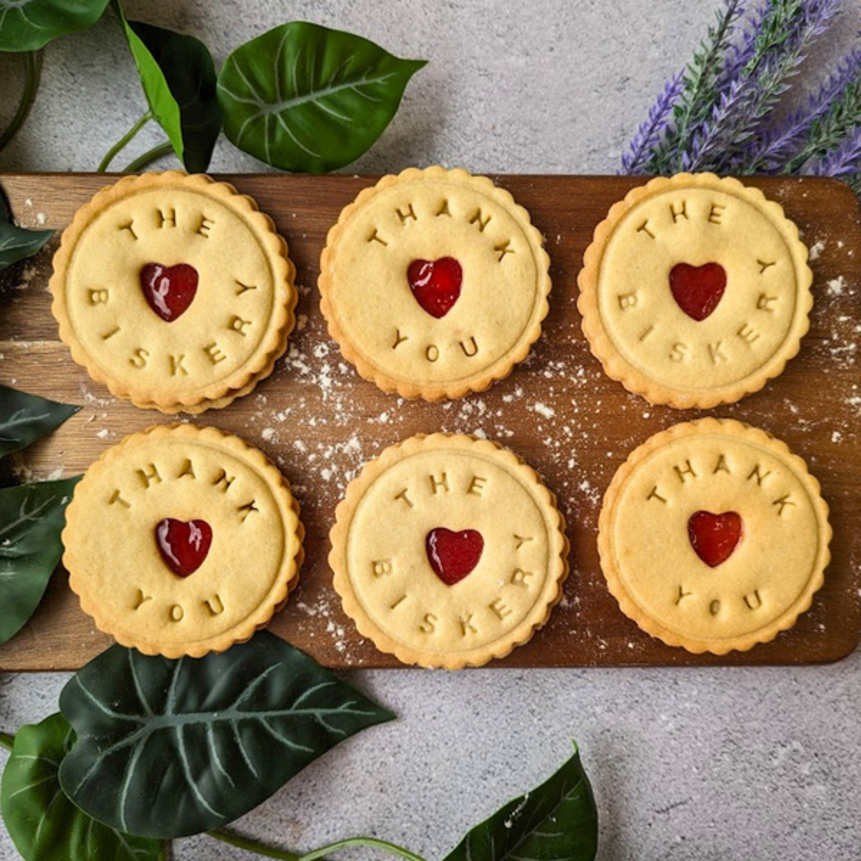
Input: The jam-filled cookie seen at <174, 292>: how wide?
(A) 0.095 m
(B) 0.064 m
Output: (B)
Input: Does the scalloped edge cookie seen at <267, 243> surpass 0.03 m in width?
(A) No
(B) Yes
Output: (B)
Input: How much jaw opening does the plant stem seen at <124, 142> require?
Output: 0.003 m.
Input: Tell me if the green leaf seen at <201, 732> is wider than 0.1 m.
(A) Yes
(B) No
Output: (B)
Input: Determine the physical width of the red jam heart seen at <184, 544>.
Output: 0.016 m.
